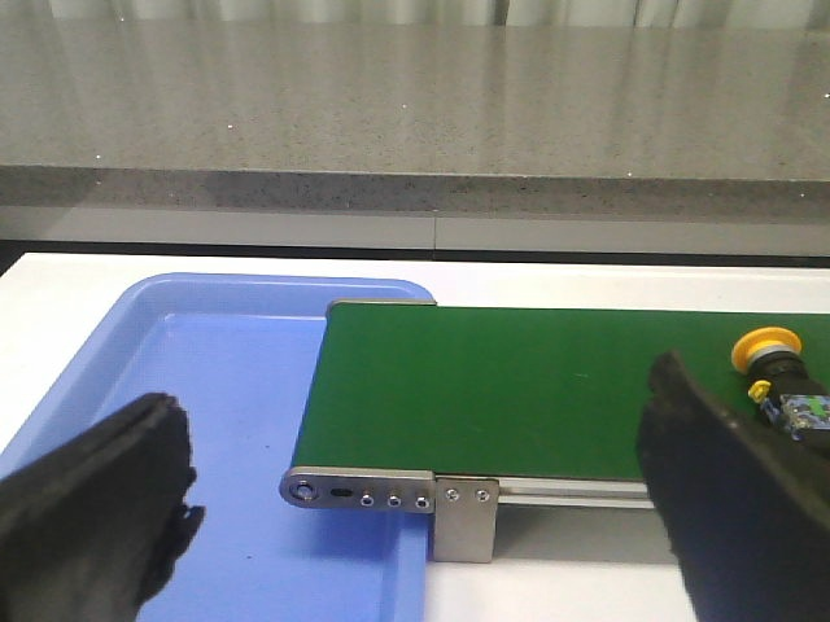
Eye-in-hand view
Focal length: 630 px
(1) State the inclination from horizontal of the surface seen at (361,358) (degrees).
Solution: 1
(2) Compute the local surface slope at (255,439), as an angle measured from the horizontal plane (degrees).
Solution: 1
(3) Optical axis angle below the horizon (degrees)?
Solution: 36
